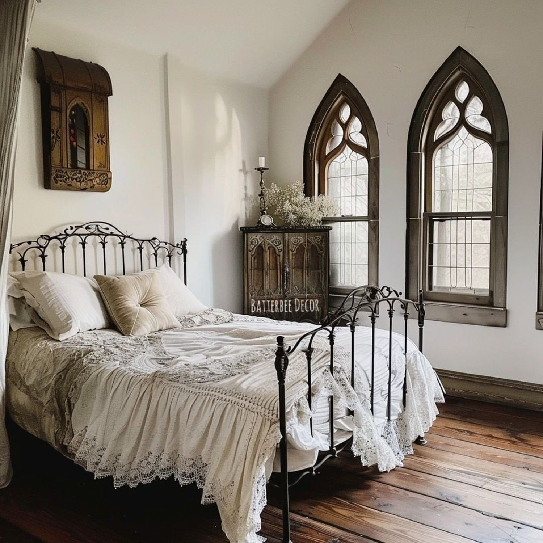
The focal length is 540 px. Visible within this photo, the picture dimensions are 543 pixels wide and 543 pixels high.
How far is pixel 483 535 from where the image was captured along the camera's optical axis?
2346 millimetres

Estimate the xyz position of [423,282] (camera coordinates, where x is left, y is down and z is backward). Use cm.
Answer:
(-123, 9, -442)

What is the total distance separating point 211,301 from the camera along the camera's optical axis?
471 cm

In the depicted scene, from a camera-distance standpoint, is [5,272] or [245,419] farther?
[5,272]

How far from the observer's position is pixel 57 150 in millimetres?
3514

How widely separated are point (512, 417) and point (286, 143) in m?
3.00

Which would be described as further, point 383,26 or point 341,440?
point 383,26

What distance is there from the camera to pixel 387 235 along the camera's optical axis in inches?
178

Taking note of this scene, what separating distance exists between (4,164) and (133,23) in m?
1.63

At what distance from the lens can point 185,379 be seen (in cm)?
248

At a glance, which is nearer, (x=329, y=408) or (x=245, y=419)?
(x=245, y=419)

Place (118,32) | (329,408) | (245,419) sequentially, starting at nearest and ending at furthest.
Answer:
(245,419), (329,408), (118,32)

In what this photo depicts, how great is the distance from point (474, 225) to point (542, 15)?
4.92ft

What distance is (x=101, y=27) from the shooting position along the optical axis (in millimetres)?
3744

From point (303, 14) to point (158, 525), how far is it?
12.8 ft

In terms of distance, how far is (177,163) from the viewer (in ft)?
14.3

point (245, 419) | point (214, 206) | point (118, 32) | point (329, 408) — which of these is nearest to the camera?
point (245, 419)

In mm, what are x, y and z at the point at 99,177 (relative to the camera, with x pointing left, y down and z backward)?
(1188, -647, -3768)

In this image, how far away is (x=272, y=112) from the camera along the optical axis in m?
5.19

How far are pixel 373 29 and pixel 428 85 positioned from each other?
712 millimetres

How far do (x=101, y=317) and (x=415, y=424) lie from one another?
1.98 m

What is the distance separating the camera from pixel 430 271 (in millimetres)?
4422

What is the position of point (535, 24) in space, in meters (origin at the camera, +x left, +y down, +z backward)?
(-1.81, -1.69, -3.73)
